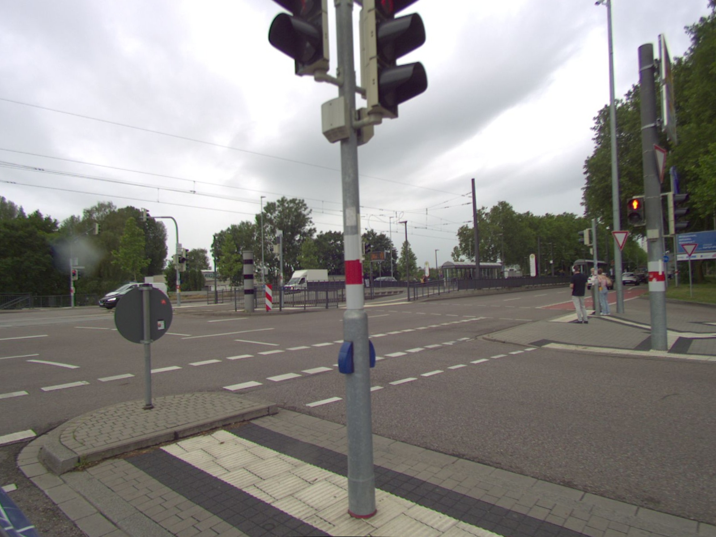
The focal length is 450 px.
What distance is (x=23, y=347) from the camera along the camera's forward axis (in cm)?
993

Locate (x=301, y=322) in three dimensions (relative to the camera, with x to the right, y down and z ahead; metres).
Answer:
(-1.96, 1.82, 15.28)

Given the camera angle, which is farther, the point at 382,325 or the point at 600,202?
the point at 600,202

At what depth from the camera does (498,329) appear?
12870 millimetres

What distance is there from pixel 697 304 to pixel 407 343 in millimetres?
20692

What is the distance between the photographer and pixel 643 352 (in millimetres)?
9141

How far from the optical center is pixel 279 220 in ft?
247

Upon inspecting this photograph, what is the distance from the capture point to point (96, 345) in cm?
1029

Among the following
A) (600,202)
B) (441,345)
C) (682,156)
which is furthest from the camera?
(600,202)

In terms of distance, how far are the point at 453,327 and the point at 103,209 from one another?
67853mm

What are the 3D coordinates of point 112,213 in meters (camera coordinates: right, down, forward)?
(-38.28, -8.33, 68.27)

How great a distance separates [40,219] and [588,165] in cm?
8027

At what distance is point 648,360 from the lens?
8.34 m

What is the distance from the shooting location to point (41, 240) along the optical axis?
201 ft

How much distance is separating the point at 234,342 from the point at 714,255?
3877 centimetres

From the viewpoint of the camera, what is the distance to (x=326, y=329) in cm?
1327

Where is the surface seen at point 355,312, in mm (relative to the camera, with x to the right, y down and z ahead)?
(-125, 1896, 20036)

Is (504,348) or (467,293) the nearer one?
(504,348)

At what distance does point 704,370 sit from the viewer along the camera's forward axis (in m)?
7.36

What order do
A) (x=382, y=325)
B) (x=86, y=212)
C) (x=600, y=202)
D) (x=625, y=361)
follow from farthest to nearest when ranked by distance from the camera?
(x=86, y=212) > (x=600, y=202) > (x=382, y=325) > (x=625, y=361)

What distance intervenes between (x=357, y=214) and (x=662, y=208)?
32036 mm

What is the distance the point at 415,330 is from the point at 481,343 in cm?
272

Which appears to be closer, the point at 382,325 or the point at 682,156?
the point at 382,325
